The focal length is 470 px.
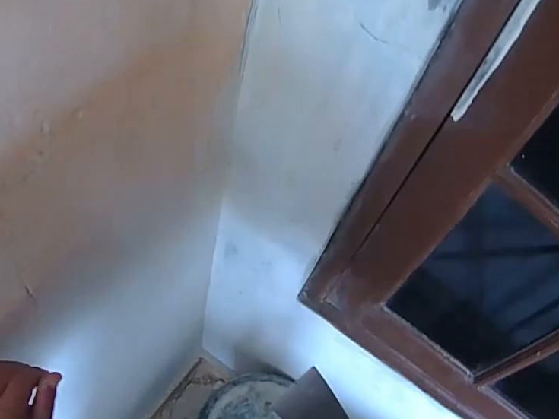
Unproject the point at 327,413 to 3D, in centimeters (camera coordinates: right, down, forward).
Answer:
(5.1, 21.6, 46.4)

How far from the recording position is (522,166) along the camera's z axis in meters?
0.49

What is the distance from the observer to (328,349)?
886mm

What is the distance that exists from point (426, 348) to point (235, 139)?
447 mm

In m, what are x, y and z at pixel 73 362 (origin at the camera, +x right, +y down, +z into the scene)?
(-0.280, 0.199, 0.565)

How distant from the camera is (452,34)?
0.37 metres

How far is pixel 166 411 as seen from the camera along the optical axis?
4.277 feet

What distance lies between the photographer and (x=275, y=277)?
825 millimetres

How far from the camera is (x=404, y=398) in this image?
818 mm

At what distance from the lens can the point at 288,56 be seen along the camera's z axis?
486mm

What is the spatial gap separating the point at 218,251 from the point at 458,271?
0.43m

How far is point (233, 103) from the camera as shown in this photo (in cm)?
57.2

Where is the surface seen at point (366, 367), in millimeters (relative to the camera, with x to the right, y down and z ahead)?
(166, 297, 844)

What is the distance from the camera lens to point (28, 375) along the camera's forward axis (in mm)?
340
